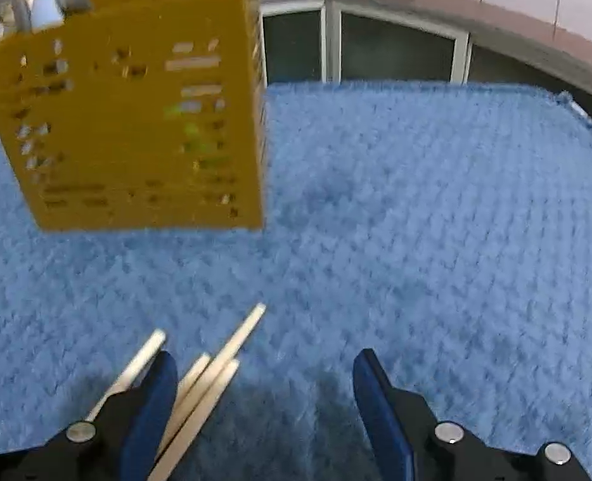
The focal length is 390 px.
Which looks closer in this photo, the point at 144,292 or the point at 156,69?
the point at 156,69

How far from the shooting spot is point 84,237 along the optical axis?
0.21 m

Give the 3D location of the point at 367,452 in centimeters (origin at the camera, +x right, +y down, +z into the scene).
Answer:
(2.8, 7.7, 12.7)

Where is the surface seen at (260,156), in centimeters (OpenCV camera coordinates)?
(-1.8, -4.3, 19.5)

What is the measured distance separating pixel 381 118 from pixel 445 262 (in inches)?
6.78

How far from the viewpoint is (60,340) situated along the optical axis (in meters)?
0.16

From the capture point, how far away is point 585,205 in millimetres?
240

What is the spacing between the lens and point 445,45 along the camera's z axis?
0.90 metres

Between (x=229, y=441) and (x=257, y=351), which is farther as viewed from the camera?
(x=257, y=351)

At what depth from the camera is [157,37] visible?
0.14 metres

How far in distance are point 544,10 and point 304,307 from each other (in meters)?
1.51

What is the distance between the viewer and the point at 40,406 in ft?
0.43

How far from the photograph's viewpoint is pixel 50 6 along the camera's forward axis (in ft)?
0.55

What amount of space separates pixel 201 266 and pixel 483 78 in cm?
99.0

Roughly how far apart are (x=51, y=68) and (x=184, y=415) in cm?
17.0

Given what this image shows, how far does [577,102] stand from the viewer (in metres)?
0.70

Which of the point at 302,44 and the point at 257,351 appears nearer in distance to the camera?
the point at 257,351

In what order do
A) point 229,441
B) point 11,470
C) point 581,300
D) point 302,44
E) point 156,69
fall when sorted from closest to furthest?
1. point 11,470
2. point 229,441
3. point 156,69
4. point 581,300
5. point 302,44

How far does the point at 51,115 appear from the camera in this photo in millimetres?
165

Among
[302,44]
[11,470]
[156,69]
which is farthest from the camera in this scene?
[302,44]

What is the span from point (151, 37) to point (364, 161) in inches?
6.67

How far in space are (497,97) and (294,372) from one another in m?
0.39

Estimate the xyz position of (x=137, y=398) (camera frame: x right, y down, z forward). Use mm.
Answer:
(-39, 40, 87)
